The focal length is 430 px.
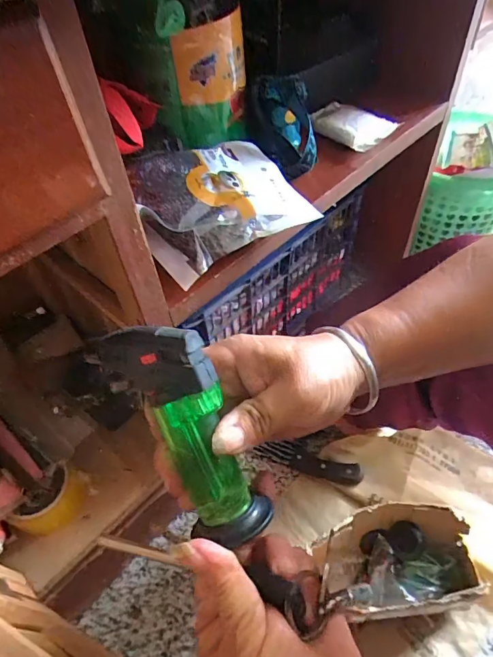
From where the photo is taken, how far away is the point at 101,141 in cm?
26.5

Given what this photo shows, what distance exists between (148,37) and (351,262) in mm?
646

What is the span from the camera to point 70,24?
21.6 cm

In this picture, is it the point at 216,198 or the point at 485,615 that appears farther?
the point at 485,615

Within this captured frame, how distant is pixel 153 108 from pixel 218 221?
0.147 m

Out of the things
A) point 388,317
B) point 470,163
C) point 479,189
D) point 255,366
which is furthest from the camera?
point 470,163

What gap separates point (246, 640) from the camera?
0.622 ft

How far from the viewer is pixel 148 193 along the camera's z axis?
1.331 feet

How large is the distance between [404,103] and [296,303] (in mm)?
387

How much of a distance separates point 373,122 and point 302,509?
0.566 m

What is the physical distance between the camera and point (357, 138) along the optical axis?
1.813ft

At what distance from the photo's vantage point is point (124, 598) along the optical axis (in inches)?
23.72

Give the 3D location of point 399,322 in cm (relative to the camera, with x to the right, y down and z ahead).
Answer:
(9.3, -0.4, 26.0)

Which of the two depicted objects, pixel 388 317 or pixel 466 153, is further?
pixel 466 153

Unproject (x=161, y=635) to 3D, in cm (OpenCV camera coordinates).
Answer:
(-11.5, 41.5, 57.4)

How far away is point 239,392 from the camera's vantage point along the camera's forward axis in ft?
0.785

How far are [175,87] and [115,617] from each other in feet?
2.222

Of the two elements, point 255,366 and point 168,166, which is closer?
point 255,366

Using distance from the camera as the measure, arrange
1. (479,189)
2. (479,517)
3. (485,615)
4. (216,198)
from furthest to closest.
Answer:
(479,189) > (479,517) > (485,615) > (216,198)

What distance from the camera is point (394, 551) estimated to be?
571 millimetres

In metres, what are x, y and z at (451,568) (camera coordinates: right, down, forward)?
(0.266, 0.312, 0.552)

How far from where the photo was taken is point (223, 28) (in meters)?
0.425

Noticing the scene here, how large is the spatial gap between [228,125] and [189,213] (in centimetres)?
16.9
